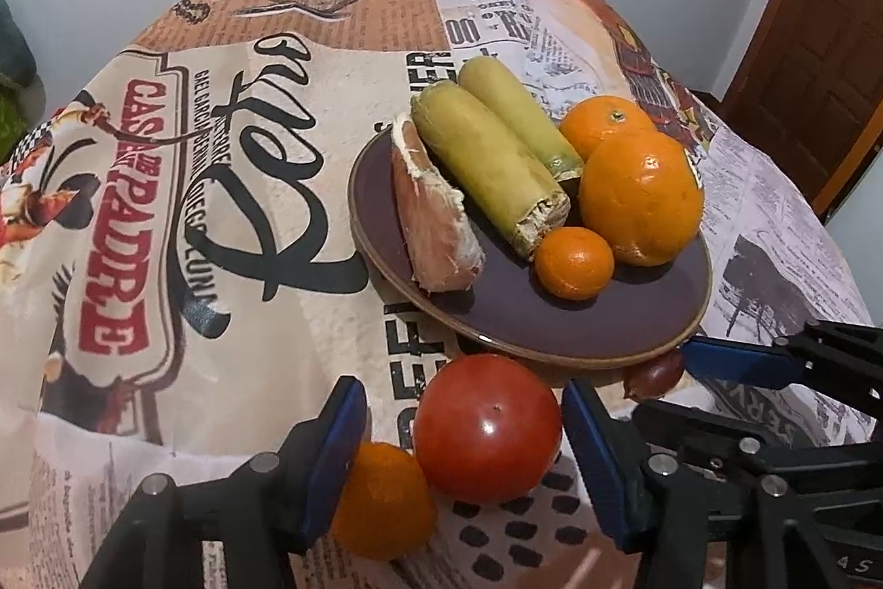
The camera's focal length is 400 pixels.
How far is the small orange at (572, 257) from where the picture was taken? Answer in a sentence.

The small orange at (572, 257) is at a depth of 16.1 cm.

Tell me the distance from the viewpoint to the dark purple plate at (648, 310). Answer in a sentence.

Along the camera's viewing axis, the dark purple plate at (648, 310) is 17.6 cm out.

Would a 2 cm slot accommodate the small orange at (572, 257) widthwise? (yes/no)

No.

